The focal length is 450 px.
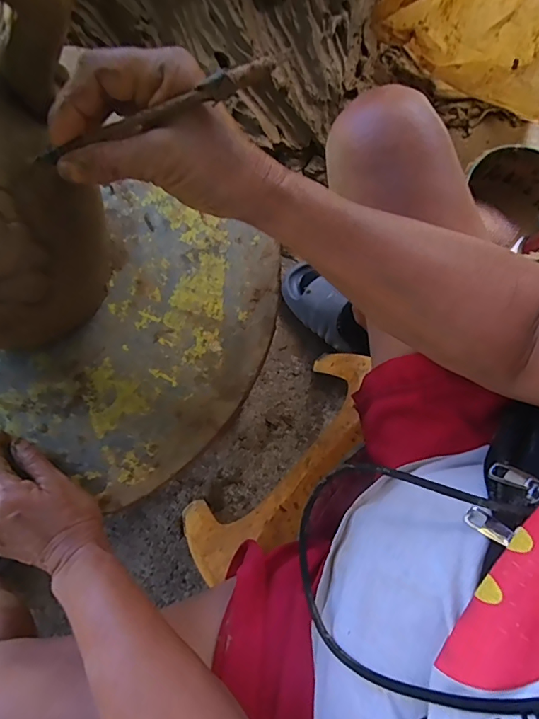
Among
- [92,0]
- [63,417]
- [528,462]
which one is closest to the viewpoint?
[528,462]

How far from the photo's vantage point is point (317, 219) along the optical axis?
0.253 meters

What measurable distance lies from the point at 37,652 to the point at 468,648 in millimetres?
347

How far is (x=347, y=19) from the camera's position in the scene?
2.053 feet

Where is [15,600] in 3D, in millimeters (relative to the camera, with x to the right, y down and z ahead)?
(-278, 263, 486)

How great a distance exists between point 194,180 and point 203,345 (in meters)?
0.202

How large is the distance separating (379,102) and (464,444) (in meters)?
0.261

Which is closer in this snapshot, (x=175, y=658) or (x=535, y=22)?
(x=175, y=658)

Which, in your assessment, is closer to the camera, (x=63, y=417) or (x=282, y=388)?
(x=63, y=417)

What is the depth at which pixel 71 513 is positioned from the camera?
1.163 ft

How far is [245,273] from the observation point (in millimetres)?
428

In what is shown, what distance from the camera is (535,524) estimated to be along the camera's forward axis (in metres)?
0.230

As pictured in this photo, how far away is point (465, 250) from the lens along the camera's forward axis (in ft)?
0.884

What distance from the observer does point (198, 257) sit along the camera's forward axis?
1.410 feet

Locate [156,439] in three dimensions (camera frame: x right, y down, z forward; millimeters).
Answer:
(-101, 71, 400)

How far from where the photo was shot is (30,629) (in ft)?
1.520

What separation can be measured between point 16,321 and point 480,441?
342 millimetres

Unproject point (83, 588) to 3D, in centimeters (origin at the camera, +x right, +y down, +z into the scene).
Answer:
(-13.7, 16.9, 32.9)

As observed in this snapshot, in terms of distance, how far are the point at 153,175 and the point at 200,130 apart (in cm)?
3.3

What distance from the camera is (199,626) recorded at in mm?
389

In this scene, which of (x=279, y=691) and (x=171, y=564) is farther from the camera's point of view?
(x=171, y=564)

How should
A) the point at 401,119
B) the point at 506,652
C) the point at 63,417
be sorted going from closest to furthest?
the point at 506,652 < the point at 401,119 < the point at 63,417

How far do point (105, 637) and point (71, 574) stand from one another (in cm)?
5.9
